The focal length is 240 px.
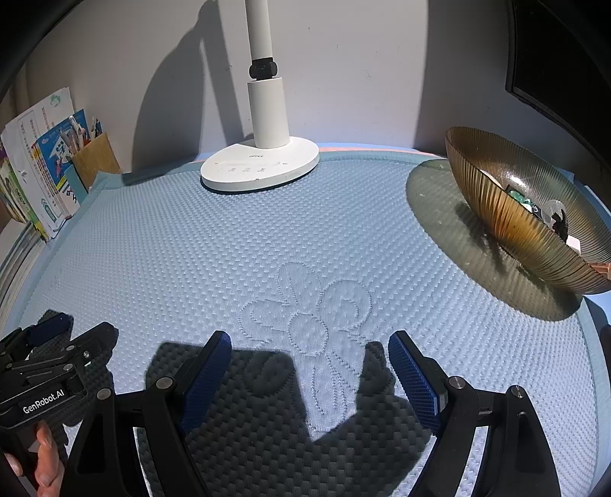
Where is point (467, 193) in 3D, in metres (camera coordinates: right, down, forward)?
(0.139, -0.066, 0.162)

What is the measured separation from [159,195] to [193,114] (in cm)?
17.3

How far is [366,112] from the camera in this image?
296mm

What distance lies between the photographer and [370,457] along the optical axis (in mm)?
85

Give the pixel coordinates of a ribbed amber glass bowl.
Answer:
(511, 215)

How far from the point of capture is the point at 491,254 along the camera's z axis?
16.5cm

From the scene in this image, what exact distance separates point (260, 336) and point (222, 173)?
19.7 centimetres

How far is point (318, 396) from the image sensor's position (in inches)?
4.33

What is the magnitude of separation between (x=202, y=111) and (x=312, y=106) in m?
0.184

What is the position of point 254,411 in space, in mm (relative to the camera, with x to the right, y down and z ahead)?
(-27, 74, 106)

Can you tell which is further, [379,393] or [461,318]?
[461,318]

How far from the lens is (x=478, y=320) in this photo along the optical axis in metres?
0.128

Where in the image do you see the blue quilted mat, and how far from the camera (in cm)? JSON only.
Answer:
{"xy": [213, 252], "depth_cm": 18.3}

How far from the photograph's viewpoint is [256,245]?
18.5 centimetres

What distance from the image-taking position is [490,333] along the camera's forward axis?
120mm

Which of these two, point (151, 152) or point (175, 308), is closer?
point (175, 308)

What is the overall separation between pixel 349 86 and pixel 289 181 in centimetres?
19.2

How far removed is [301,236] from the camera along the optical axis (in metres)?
0.189

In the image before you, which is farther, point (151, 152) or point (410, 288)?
point (151, 152)
